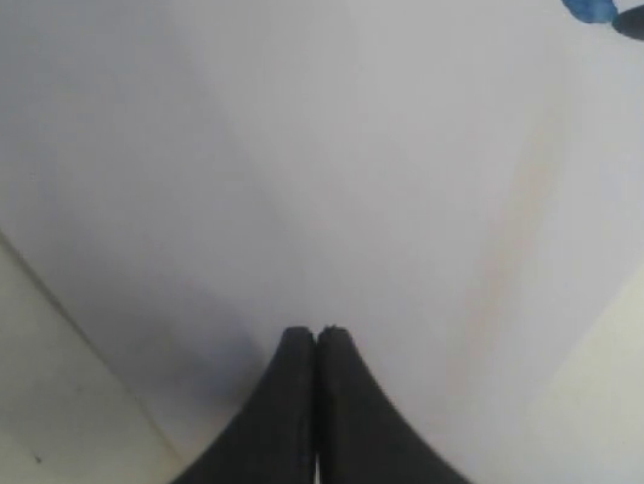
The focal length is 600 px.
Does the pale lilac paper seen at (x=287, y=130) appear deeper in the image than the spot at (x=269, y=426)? yes
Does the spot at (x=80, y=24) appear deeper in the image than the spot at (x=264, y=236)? no
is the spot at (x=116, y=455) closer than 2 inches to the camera no
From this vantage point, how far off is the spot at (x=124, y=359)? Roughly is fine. approx. 4 inches
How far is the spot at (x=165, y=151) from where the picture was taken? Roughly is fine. approx. 4 inches
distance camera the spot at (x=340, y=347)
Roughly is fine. approx. 4 inches
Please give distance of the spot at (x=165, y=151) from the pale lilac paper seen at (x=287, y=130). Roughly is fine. approx. 1 inch
